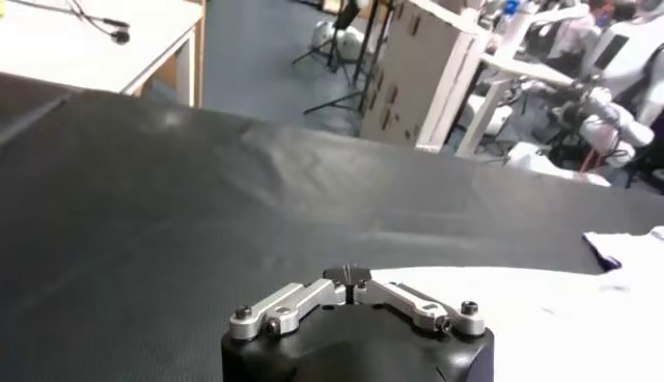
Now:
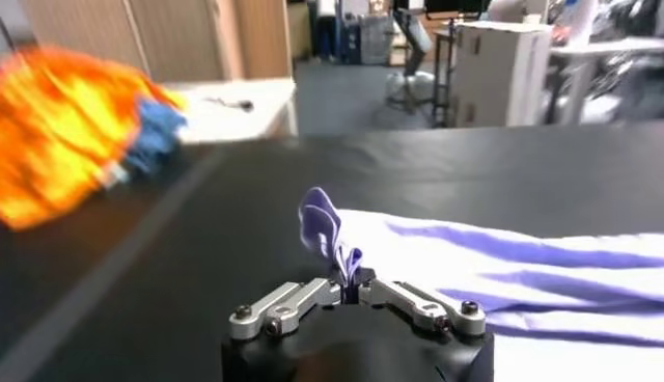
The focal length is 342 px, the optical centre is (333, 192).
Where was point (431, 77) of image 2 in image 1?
[360, 37]
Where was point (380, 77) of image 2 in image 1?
[309, 20]
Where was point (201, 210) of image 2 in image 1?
out of view
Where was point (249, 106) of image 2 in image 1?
[122, 37]
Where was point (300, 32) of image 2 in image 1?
out of view
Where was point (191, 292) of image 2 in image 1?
out of view
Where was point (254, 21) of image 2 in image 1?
out of view
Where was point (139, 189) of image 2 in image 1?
out of view
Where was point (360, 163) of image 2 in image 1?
[260, 179]
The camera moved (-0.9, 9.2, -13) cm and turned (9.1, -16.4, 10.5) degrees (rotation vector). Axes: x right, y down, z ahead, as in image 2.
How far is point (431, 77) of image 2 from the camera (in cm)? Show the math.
Match in image 1: (360, 37)
Lens distortion: small
With the camera's turn undone = (360, 37) rotated by (-9.1, 16.4, -10.5) degrees = (434, 81)
Disparity in y = 81 − 77 = 4 px, too small to triangulate
Depth ≈ 357.8 cm
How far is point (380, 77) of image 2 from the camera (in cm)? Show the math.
Match in image 1: (309, 20)
Lens distortion: small
With the camera's turn undone = (309, 20) rotated by (-9.1, 16.4, -10.5) degrees = (381, 80)
Disparity in y = 80 − 77 = 3 px, too small to triangulate
Depth ≈ 516.7 cm
